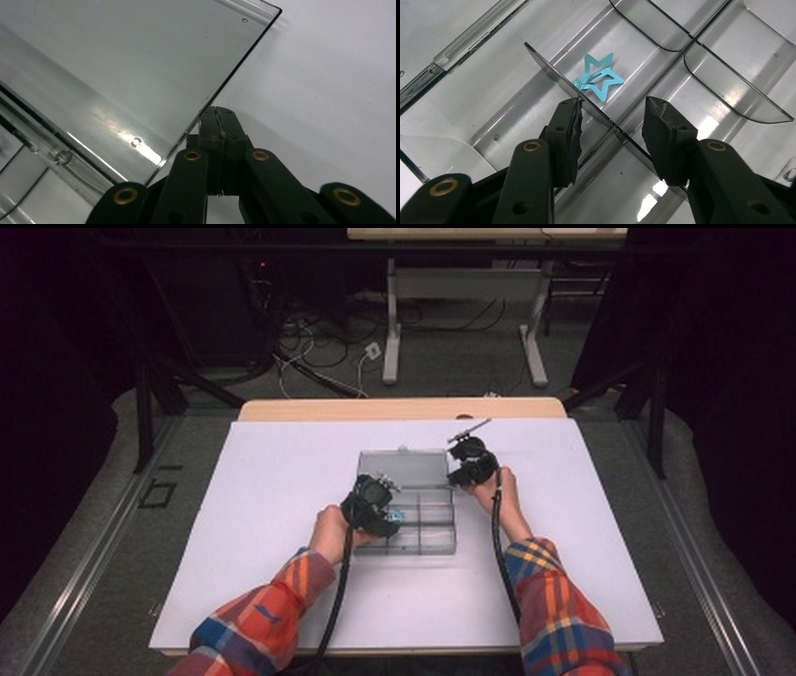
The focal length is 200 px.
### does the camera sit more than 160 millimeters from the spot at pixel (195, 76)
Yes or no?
no

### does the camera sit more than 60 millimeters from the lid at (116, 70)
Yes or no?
yes

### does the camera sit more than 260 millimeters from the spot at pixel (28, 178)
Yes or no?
no

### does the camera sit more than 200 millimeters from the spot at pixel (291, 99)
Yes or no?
no

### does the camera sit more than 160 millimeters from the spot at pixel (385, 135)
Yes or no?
no

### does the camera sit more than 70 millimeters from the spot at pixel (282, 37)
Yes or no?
yes

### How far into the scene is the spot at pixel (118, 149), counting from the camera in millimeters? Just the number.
115

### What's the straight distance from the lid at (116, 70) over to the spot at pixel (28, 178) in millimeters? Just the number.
79

